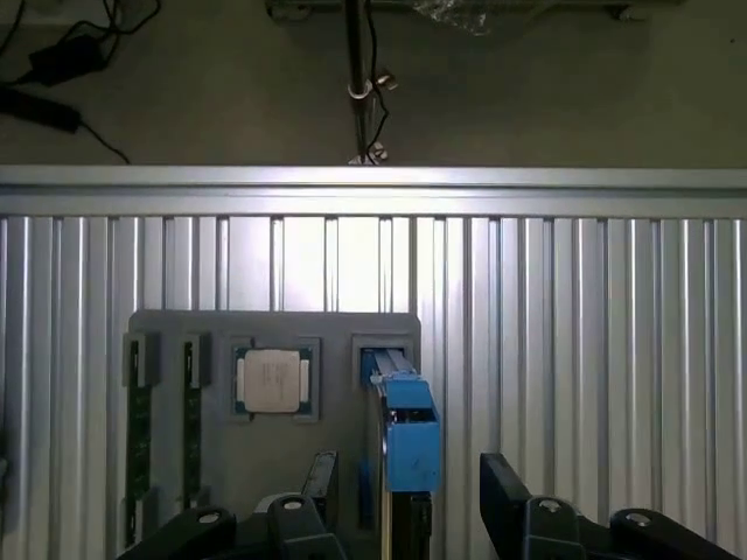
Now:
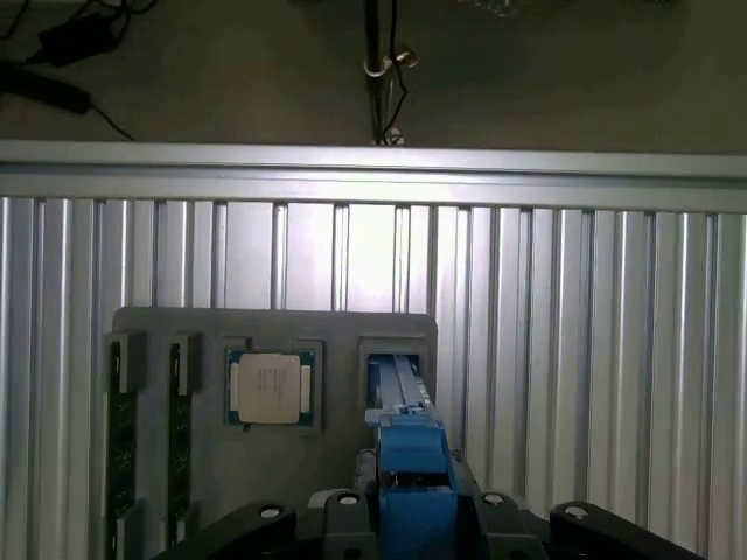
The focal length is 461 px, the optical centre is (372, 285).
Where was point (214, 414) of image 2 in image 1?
[222, 405]
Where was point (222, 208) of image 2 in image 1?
[224, 222]
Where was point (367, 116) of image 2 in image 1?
[351, 130]
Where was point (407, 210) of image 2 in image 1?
[390, 221]
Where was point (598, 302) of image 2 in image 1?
[559, 299]
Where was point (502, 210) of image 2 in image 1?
[473, 219]
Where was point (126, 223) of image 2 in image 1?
[137, 237]
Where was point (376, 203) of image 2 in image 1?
[363, 216]
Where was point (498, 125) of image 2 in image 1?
[477, 138]
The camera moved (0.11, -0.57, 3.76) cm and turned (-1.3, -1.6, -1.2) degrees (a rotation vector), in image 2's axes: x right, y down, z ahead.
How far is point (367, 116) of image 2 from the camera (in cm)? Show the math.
In image 1: (351, 130)
Lens distortion: small
Corrected for the turn = (351, 130) rotated by (1.3, 1.6, 1.2) degrees = (367, 118)
Parallax in y = 118 - 116 = 2 px, too small to triangulate
Depth by eye ≈ 112.1 cm
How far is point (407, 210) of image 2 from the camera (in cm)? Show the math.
In image 1: (390, 221)
Lens distortion: small
Corrected for the turn = (390, 221) rotated by (1.3, 1.6, 1.2) degrees = (404, 211)
Parallax in x = 404 - 407 = -3 px, too small to triangulate
Depth by eye ≈ 29.7 cm
